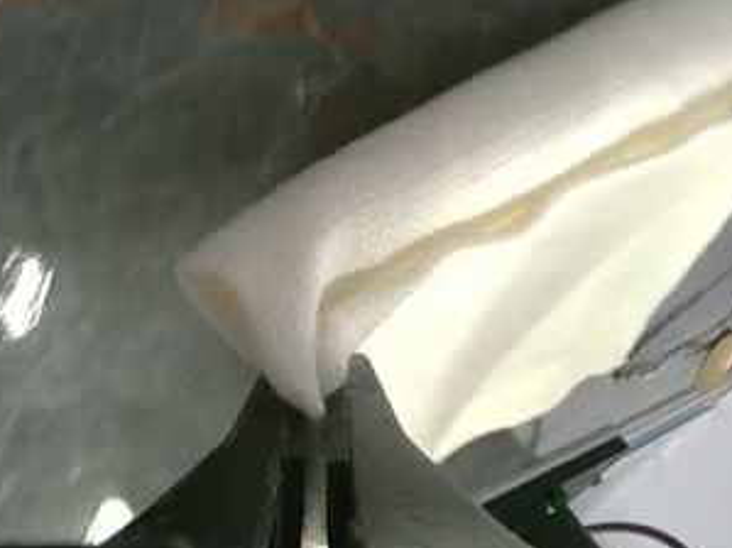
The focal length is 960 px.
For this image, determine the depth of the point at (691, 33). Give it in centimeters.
Somewhere near 18.7 cm.

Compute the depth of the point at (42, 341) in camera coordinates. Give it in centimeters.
Around 16.3 cm.

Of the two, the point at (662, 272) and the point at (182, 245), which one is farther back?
Looks like the point at (662, 272).

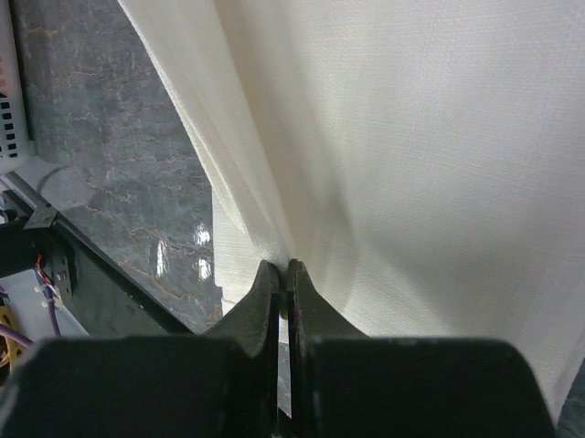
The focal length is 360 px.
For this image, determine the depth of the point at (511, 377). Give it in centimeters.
Somewhere near 3.2 cm.

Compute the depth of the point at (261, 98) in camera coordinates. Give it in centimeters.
Around 17.4 cm.

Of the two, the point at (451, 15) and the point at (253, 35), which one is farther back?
Looks like the point at (253, 35).

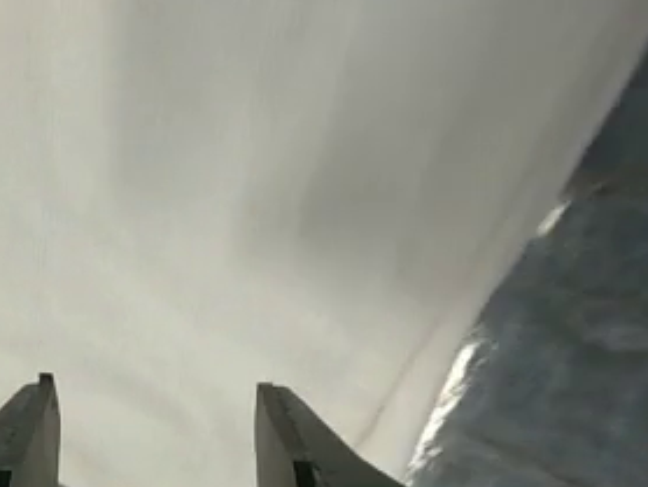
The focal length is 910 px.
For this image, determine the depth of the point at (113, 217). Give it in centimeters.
Somewhere near 18.5 cm.

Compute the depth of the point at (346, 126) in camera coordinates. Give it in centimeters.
Around 15.9 cm.

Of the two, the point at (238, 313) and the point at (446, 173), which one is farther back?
Looks like the point at (238, 313).

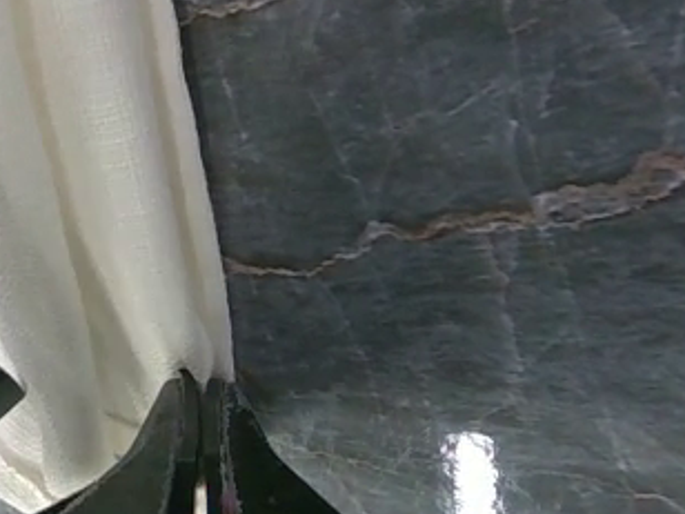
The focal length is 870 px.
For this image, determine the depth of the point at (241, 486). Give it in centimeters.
Somewhere near 9.5 cm.

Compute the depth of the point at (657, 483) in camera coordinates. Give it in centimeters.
Around 12.2 cm.

